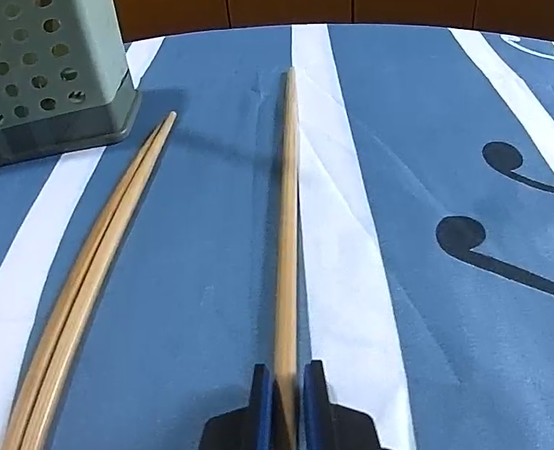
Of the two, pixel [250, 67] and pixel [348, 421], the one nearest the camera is pixel [348, 421].
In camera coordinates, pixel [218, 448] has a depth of 8 cm.
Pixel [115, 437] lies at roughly 12 cm from the camera.
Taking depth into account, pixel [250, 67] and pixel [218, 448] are 25 cm apart.
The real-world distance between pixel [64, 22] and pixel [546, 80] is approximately 31 cm.
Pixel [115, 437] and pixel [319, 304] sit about 8 cm from each other.
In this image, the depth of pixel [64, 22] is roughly 18 cm.
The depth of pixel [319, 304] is 15 cm.
